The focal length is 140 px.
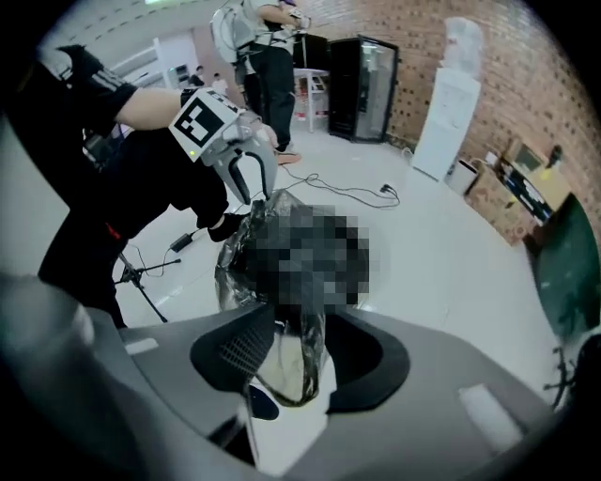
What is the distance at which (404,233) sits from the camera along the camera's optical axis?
59.8cm

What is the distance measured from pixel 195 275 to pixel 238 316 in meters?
0.62

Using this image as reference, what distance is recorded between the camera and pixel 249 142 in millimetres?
187

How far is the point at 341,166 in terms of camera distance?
977 millimetres

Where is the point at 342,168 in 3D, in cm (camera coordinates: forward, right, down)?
(95.8, 30.6, -49.5)

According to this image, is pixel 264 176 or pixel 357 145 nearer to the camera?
pixel 264 176

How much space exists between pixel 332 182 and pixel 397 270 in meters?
0.62

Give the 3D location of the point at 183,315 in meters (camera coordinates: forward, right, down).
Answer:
(0.423, -0.462, 0.312)

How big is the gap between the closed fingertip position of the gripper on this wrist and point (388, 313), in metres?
0.49

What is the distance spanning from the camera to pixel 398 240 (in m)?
0.58

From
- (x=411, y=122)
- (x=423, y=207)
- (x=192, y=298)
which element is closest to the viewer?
(x=192, y=298)

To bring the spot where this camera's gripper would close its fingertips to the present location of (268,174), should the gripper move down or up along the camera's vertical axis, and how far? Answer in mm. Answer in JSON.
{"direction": "up", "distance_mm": 159}

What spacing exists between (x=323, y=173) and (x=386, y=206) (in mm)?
469

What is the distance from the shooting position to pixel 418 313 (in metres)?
0.39

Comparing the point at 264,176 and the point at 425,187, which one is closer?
the point at 264,176

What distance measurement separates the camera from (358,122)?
1.14 meters

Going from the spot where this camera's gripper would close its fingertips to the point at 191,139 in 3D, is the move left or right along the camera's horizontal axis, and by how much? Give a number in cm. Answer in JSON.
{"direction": "left", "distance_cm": 13.7}

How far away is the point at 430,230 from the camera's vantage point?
0.59m

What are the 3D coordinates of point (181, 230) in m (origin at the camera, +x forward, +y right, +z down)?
(0.694, -0.701, -0.033)

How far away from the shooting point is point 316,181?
2.848ft

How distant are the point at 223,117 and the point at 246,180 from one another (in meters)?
0.88

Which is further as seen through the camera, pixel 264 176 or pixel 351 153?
pixel 351 153

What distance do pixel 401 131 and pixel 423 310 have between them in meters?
1.71

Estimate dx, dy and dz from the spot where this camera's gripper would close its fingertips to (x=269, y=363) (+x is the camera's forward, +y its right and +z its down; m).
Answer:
(0.242, -0.090, 0.341)

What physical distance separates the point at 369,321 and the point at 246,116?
0.28 m

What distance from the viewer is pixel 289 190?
82.9 centimetres

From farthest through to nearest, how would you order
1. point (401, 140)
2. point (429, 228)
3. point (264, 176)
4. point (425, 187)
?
1. point (401, 140)
2. point (425, 187)
3. point (429, 228)
4. point (264, 176)
